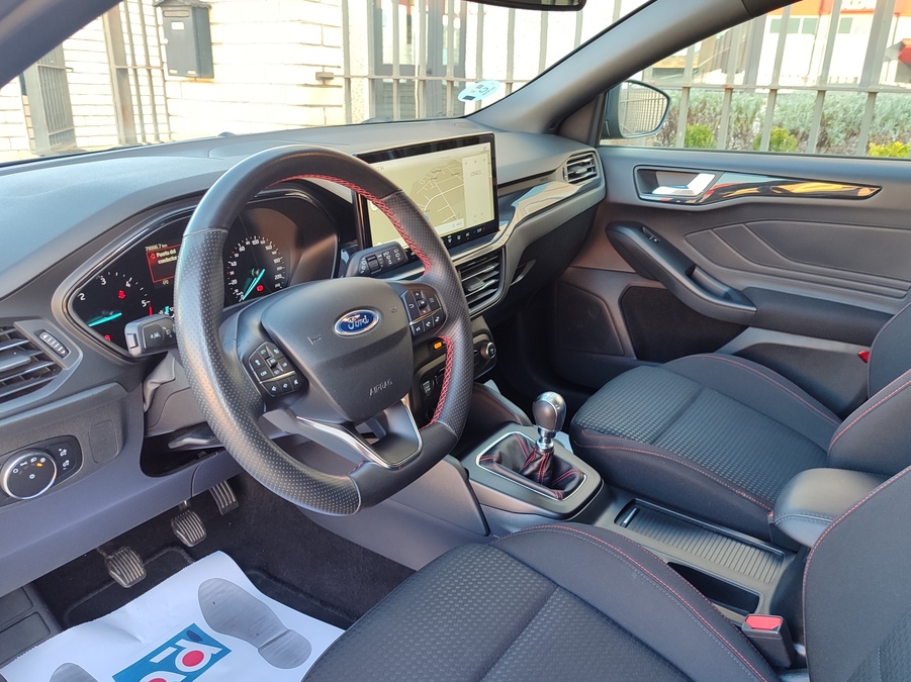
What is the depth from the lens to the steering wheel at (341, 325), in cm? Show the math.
Edge pixels: (322, 146), (322, 514)
Actual size across the line of sight: about 37.7 cm
Size in the image = 514 - 146 = 368 px
Focal length: about 750 px
Distance from the camera = focal length * actual size / size in the image = 750 * 37.7 / 368 = 76.8 cm
